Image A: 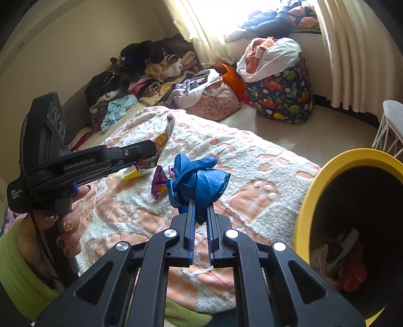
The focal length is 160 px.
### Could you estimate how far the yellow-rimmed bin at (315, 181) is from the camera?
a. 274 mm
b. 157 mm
b

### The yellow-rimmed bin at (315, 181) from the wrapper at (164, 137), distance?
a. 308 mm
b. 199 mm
b

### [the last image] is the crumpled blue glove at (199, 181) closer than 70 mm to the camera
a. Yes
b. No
b

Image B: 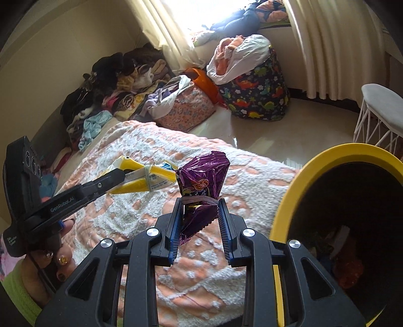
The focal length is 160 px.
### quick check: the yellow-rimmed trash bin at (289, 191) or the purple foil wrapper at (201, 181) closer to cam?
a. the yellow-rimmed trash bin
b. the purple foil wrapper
b

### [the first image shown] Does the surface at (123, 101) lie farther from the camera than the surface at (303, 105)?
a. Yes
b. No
a

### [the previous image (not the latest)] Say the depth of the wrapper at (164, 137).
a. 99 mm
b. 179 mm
b

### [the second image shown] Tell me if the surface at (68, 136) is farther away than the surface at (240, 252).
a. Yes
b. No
a

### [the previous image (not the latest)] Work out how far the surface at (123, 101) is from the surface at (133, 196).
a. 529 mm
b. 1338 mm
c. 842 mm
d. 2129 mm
b

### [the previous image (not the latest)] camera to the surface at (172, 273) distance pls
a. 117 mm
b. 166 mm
b

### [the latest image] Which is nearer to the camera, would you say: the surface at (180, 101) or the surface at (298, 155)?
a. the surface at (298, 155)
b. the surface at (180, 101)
a

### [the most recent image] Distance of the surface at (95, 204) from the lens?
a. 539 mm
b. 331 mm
b

